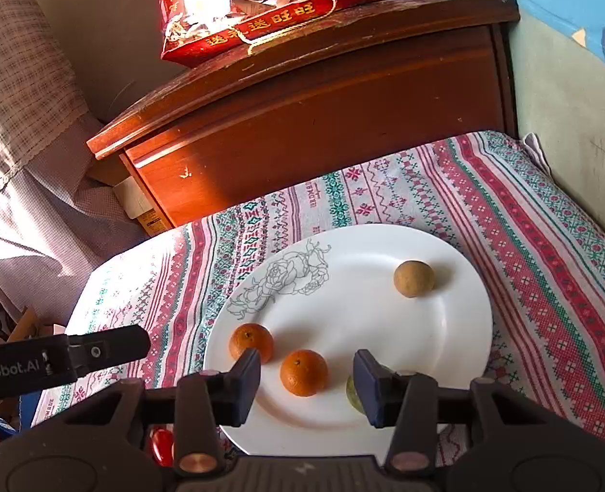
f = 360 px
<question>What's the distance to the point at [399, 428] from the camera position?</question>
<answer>Approximately 6.6 centimeters</answer>
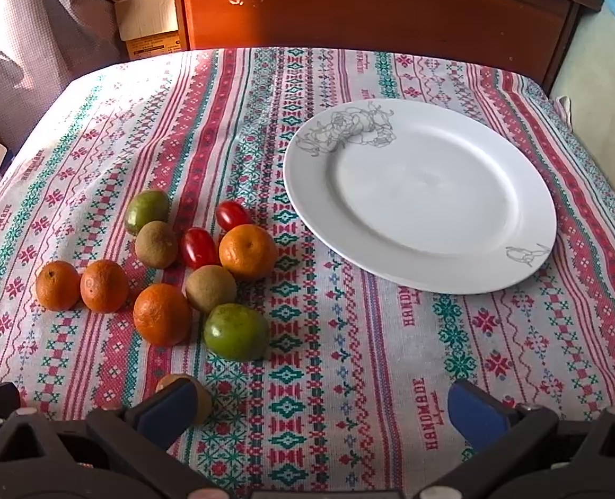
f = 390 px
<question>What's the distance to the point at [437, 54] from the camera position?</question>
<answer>Approximately 39.7 centimeters</answer>
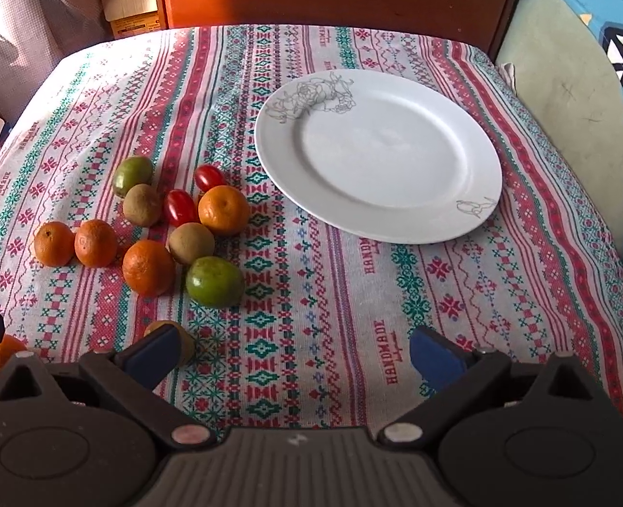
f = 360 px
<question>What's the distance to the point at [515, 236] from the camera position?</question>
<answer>Approximately 24.8 centimeters</answer>
